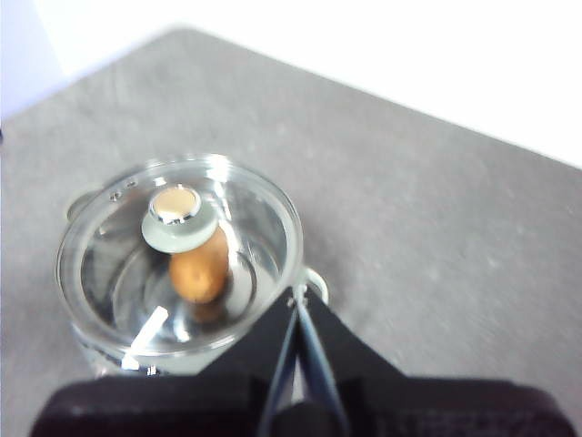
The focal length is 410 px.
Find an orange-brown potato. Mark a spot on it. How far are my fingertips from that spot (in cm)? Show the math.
Where the fingertips would meet: pixel (297, 296), depth ≈ 13.4 cm
Orange-brown potato: pixel (198, 270), depth ≈ 43.3 cm
Ahead = object depth − fingertip depth = 43.3 − 13.4 = 29.9 cm
Right of the fingertips ≈ -10.5 cm
Down from the fingertips ≈ 3.1 cm
Straight-line distance = √(ahead² + right² + down²) = √(29.9² + (-10.5)² + 3.1²) = 31.8 cm
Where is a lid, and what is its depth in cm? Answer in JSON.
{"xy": [125, 302], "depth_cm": 47.1}
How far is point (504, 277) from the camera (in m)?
0.55
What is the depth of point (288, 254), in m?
0.42
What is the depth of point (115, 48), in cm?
90.8
